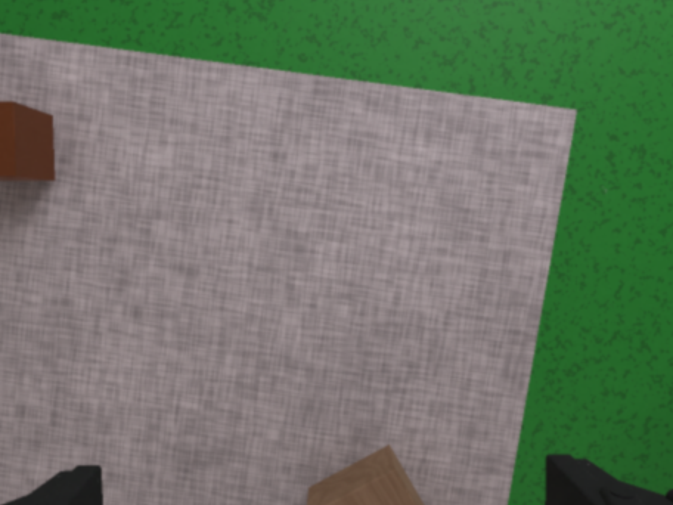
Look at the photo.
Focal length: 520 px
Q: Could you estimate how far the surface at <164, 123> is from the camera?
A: 10.7 in.
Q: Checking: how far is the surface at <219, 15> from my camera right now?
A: 10.7 in.
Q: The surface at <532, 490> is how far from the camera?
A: 11.3 in.
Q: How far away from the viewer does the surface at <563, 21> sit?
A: 10.6 in.
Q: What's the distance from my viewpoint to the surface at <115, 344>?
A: 11.1 in.
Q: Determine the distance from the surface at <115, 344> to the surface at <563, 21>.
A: 11.4 in.
